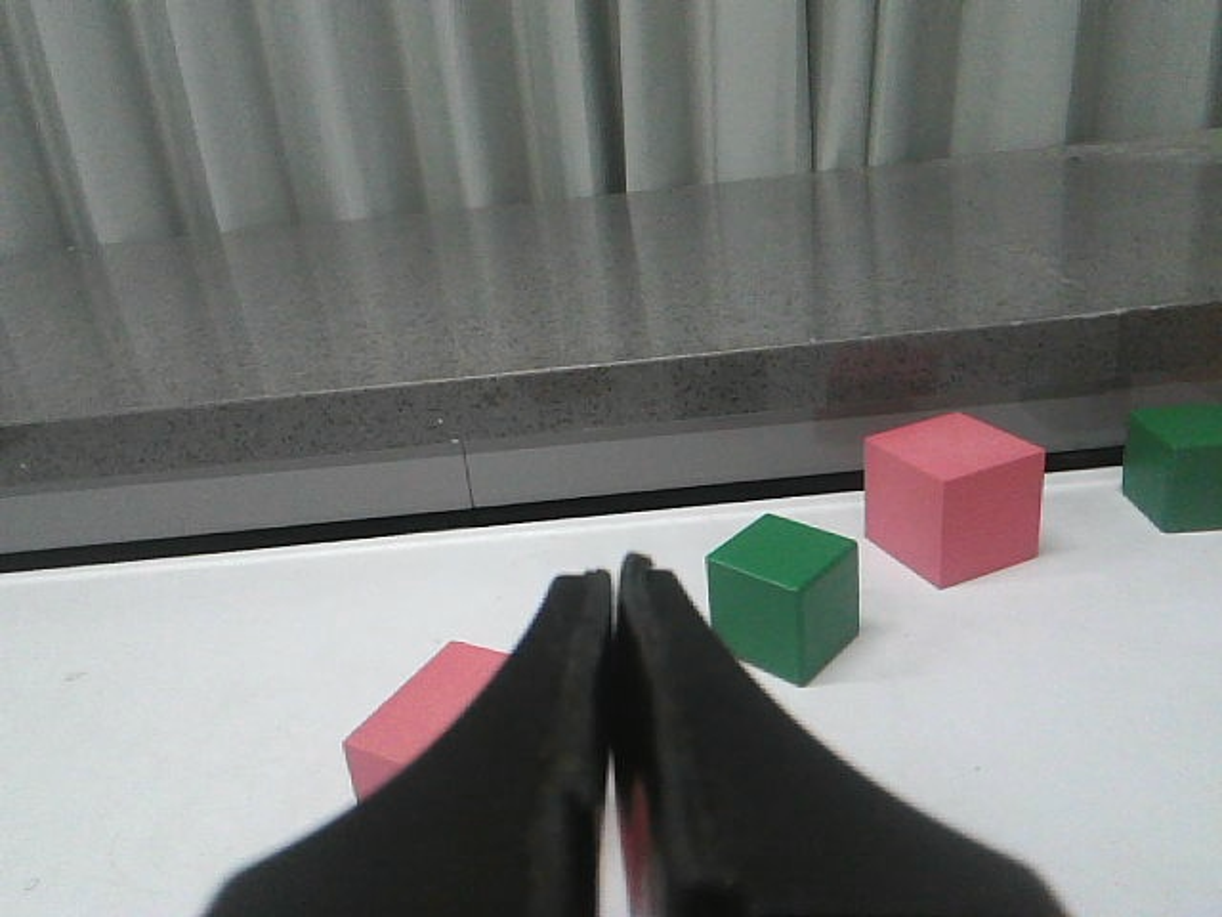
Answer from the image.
From this photo, how wide is the green cube seen at (783, 598)?
Answer: 6.7 cm
Which sits closer to the camera, the green cube seen at (783, 598) or the pink cube seen at (422, 719), in this frame?
Answer: The pink cube
How far apart are the green cube seen at (783, 598) and the pink cube seen at (422, 719) in real space, point to point?
Answer: 15.7 cm
